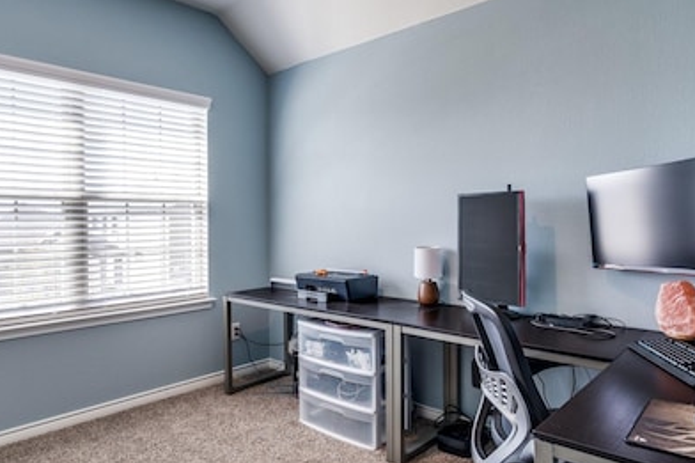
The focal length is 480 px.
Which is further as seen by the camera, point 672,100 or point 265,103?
point 265,103

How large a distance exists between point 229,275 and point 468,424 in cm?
190

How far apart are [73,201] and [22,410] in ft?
3.86

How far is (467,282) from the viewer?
2.56 metres

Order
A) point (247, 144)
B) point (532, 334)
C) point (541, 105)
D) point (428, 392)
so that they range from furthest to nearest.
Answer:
point (247, 144)
point (428, 392)
point (541, 105)
point (532, 334)

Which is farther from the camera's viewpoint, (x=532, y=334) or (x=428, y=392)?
(x=428, y=392)

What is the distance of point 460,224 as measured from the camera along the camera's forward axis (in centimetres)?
261

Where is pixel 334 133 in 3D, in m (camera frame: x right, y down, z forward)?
(-0.11, -0.69, 3.35)

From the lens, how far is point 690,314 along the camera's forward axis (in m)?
1.91

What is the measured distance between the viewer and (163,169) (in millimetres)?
3148

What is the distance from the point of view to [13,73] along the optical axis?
7.88 feet

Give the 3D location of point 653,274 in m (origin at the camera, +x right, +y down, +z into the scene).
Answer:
(1.30, 0.18, 2.21)

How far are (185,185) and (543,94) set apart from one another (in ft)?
7.50

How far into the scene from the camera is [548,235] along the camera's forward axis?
249 centimetres

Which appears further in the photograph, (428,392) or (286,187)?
(286,187)

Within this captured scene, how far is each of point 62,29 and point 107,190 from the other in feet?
3.12

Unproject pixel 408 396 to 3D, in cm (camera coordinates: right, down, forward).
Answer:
(32, 89, 267)

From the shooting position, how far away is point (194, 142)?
130 inches

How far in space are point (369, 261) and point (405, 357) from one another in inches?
37.1

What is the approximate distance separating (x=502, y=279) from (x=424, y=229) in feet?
2.14

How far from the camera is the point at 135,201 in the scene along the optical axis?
2.99 meters

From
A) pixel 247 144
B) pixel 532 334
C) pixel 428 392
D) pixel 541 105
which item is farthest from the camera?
pixel 247 144

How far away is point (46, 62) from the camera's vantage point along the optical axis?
251 cm
